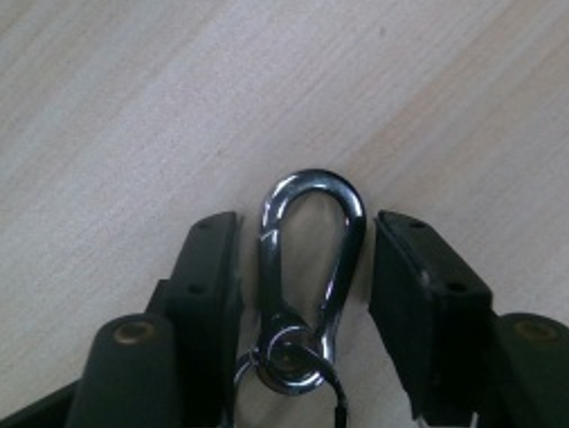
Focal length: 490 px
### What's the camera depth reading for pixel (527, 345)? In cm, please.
6.6

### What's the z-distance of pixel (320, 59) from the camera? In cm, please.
11.0

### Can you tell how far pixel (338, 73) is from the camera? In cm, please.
11.0

